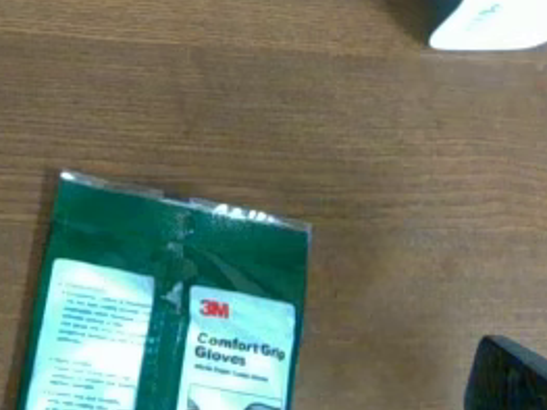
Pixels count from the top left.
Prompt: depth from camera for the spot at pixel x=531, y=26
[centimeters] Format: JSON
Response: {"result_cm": 42.6}

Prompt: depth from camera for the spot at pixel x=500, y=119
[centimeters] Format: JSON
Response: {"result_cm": 45.0}

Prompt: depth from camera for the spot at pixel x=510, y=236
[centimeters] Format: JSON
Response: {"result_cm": 43.7}

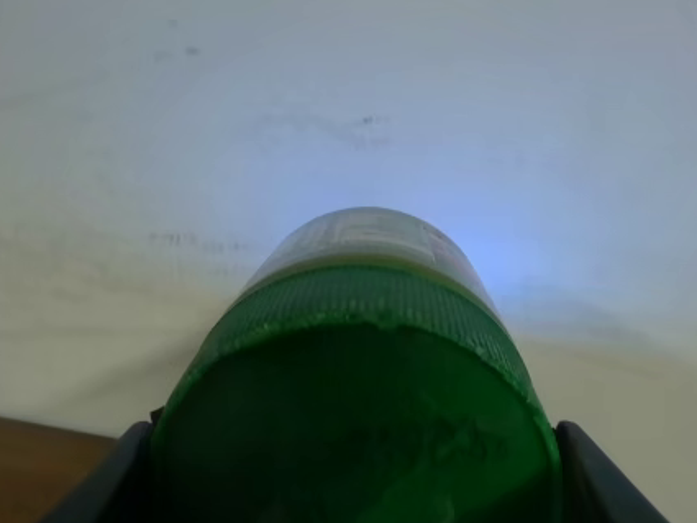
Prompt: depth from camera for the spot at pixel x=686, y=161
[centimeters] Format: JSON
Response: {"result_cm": 17.6}

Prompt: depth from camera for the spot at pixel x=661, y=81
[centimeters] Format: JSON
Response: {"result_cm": 16.6}

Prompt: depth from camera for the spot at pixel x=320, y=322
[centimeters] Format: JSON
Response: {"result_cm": 6.9}

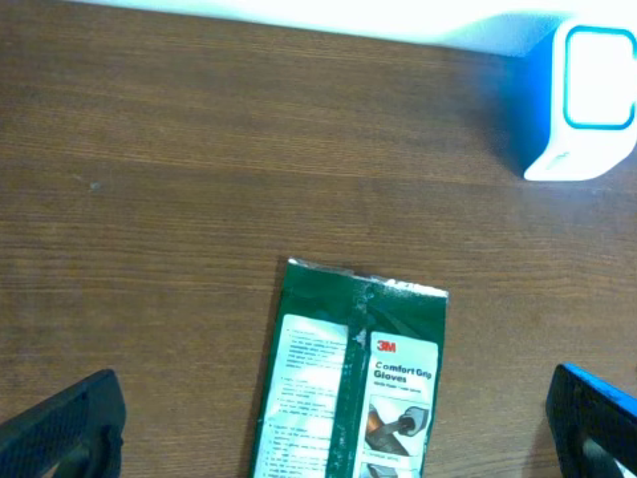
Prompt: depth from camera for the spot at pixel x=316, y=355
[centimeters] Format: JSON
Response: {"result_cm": 33.1}

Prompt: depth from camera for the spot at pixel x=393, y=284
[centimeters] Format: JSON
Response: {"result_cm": 36.1}

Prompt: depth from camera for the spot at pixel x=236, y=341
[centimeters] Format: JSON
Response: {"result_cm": 33.3}

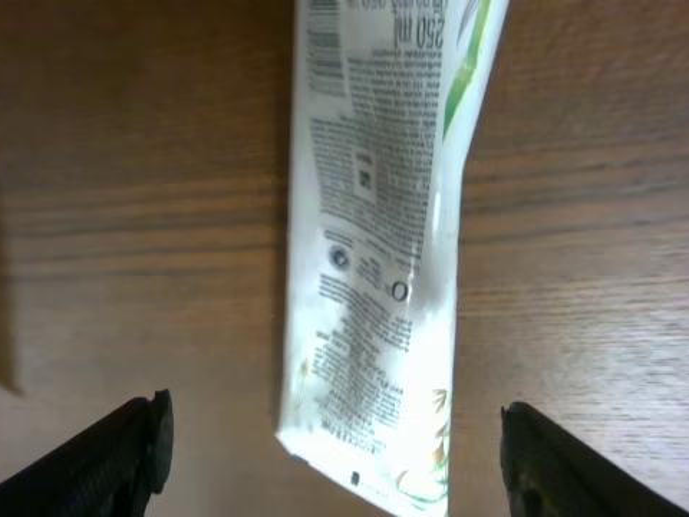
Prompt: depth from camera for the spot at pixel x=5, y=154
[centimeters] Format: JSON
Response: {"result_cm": 17.5}

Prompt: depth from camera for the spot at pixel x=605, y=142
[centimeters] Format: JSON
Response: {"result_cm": 13.9}

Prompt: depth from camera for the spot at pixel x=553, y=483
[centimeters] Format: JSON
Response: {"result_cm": 7.6}

